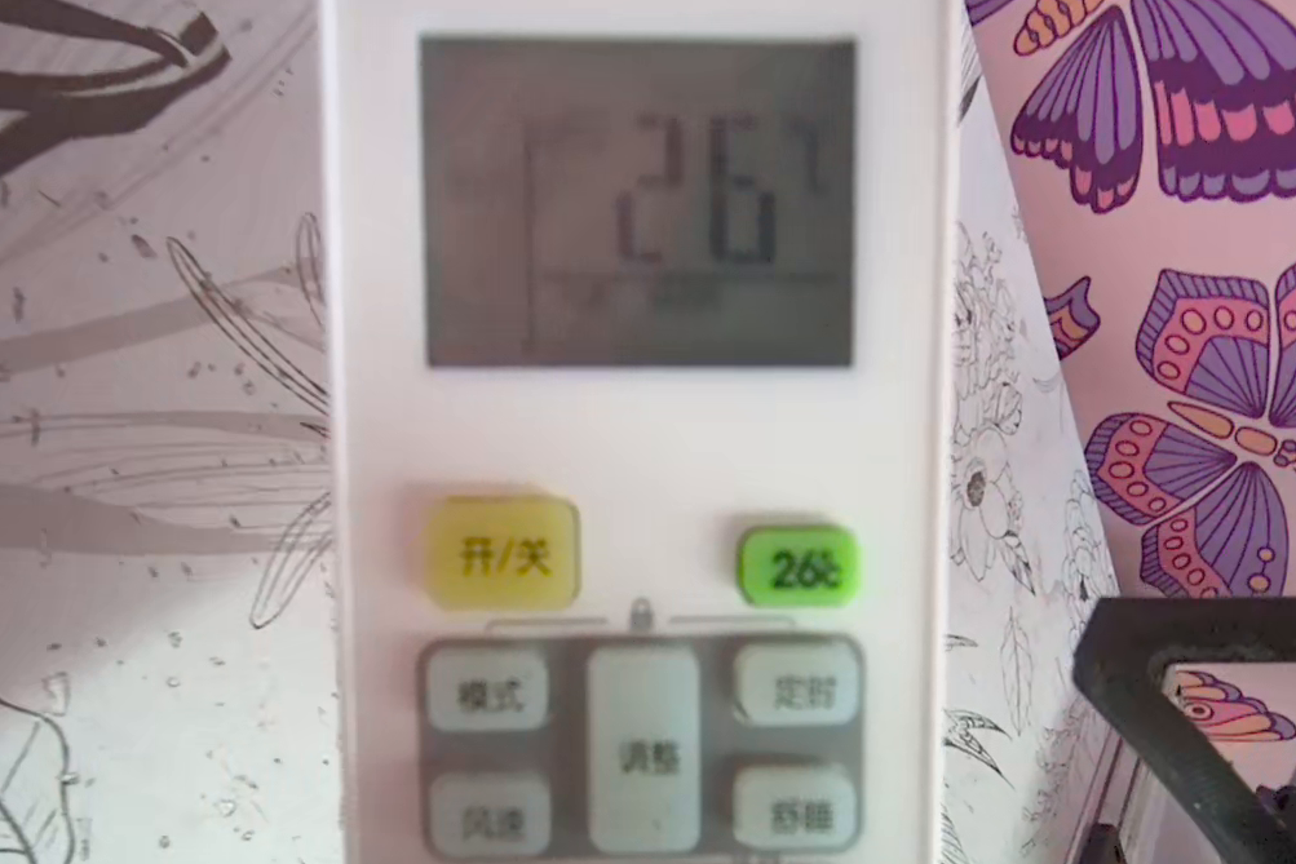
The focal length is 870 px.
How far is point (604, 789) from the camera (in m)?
0.08
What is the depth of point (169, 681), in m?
0.16
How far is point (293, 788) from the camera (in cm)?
17.6
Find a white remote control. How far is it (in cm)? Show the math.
Position in the image: (645, 57)
Edges: (339, 593), (942, 593)
Span in pixels = 942 - 339 = 603 px
Real span ≈ 5.3 cm
Distance = focal length * real span / span in pixels = 870 * 5.3 / 603 = 7.6 cm
